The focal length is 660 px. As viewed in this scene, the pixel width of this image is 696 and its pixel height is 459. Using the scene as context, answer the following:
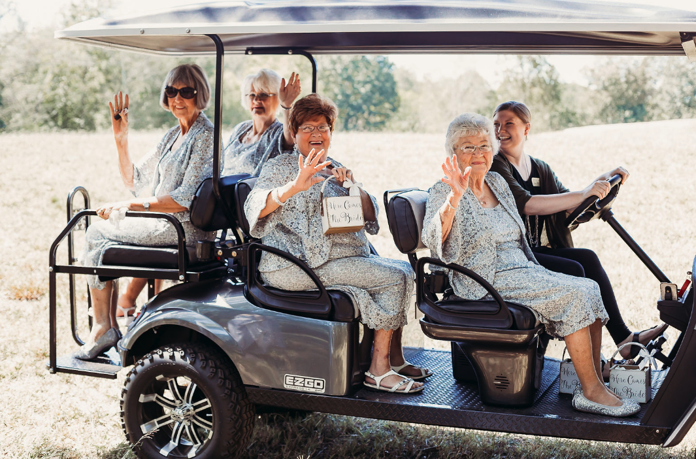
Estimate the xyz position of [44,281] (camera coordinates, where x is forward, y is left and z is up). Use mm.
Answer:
(7328, 3364, -576)

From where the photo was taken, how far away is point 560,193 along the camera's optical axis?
11.9ft

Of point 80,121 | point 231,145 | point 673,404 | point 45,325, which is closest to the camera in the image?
point 673,404

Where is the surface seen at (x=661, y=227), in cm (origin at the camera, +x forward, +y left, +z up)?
(865, -411, 3)

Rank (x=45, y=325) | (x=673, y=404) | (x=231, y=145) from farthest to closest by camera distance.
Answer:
(x=45, y=325) → (x=231, y=145) → (x=673, y=404)

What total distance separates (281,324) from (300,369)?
21 centimetres

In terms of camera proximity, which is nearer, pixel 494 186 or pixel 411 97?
pixel 494 186

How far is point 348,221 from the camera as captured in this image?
111 inches

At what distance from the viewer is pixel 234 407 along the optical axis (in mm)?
2898

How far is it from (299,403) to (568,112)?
71.0 feet

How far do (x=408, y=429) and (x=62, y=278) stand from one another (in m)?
5.02

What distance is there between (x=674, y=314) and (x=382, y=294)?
1210 mm

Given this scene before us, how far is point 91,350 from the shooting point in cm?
345

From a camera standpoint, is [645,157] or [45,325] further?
[645,157]

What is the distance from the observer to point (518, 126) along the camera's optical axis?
3459mm

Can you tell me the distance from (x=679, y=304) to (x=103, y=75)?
29.8m

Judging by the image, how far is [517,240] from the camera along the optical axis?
295 centimetres

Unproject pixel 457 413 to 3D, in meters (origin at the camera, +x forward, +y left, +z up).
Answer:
(2.64, -0.44, -0.74)

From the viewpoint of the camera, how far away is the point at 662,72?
59.2 ft

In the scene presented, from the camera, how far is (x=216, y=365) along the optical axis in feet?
9.53

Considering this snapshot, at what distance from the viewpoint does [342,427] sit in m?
3.64

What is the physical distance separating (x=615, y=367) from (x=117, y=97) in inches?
103

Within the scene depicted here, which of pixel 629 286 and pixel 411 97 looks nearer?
pixel 629 286
